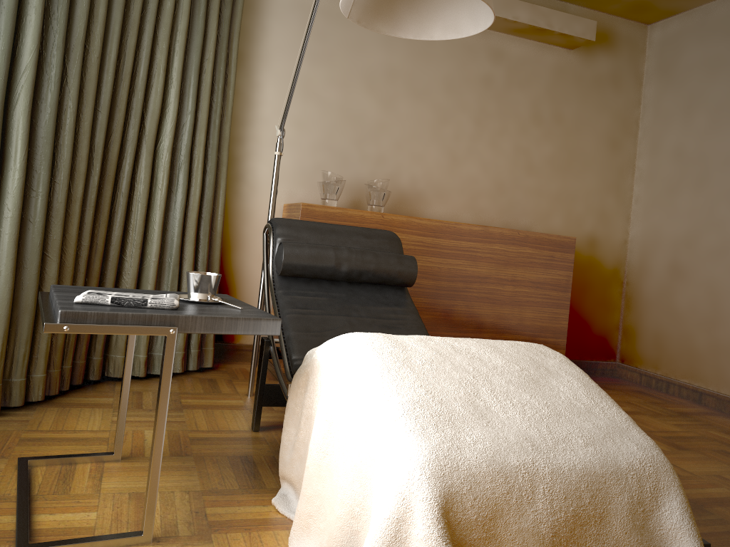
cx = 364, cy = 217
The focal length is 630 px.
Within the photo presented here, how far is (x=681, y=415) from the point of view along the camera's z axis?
11.0ft

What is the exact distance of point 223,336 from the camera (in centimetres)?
346

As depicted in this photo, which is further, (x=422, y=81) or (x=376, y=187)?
(x=422, y=81)

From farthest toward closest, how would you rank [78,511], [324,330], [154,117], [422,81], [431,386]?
[422,81]
[154,117]
[324,330]
[78,511]
[431,386]

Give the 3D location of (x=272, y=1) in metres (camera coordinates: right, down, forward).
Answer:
(-0.52, -1.22, 3.55)

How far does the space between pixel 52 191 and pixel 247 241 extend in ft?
4.20

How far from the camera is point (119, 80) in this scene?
264 centimetres

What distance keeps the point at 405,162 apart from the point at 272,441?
2.04 metres

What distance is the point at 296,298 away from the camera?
233 cm

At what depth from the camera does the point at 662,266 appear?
4.09 meters

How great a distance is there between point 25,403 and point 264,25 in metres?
2.24

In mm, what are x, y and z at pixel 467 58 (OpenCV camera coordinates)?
(645, -997, 3967)

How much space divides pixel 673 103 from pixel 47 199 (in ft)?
12.4

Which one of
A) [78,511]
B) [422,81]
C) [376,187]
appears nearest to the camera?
[78,511]

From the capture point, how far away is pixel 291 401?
1765 mm

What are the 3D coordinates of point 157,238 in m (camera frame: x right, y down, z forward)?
(-0.94, 0.10, 2.87)

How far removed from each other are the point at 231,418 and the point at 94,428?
500mm

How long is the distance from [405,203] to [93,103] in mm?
1922

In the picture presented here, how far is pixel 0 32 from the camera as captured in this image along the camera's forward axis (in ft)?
6.90

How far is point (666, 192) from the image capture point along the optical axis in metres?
4.13

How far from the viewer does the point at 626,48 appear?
4.39 metres

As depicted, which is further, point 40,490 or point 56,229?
point 56,229

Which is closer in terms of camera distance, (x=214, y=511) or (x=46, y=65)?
(x=214, y=511)
